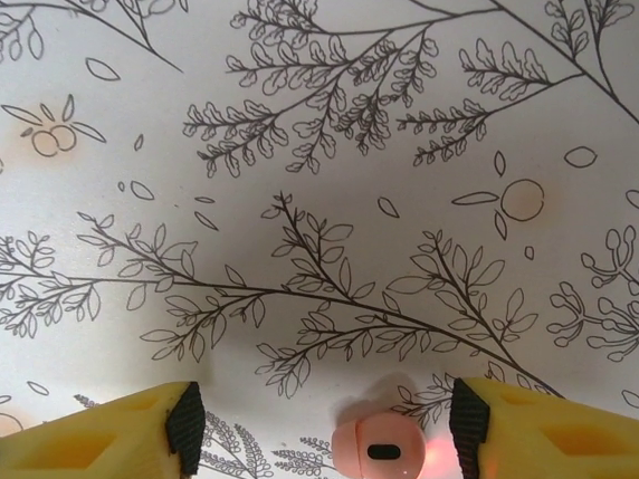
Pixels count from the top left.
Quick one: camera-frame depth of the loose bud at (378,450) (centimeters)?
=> About 9.7 cm
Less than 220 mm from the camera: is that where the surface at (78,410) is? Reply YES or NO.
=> YES
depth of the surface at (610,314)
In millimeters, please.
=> About 97 mm
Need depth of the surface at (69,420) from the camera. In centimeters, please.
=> About 7.3 cm
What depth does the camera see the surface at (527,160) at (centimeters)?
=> About 8.7 cm
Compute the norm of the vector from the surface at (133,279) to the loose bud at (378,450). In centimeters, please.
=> About 6.5 cm
